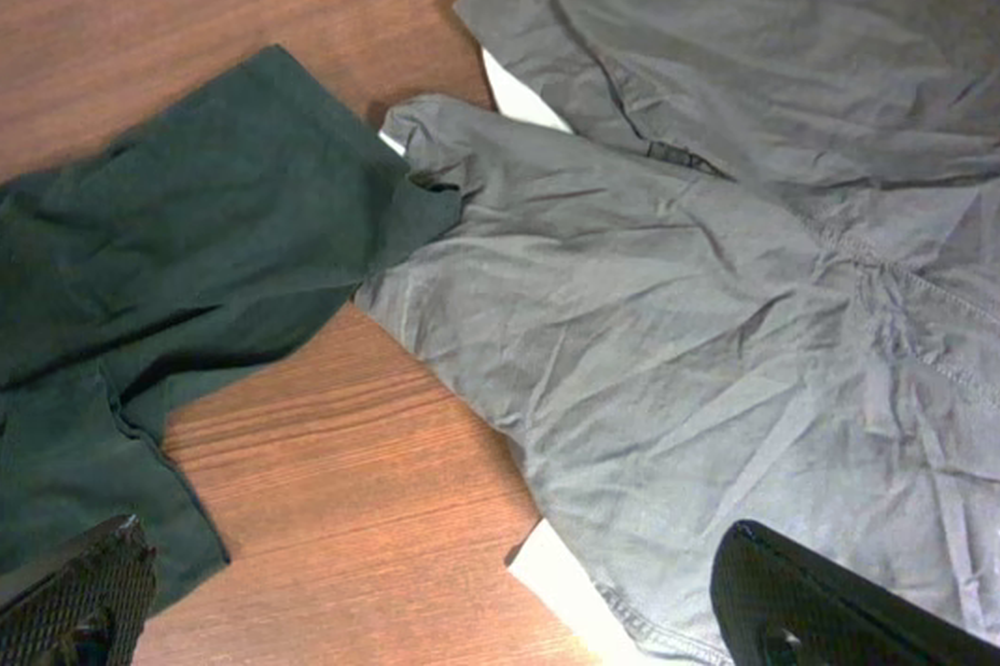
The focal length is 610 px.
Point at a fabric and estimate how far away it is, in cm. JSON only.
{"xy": [137, 273], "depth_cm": 44.1}
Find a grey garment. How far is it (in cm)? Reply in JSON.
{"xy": [726, 368], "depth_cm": 37.6}
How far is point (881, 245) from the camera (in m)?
0.369
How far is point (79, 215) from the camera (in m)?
0.449
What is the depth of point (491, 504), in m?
0.418
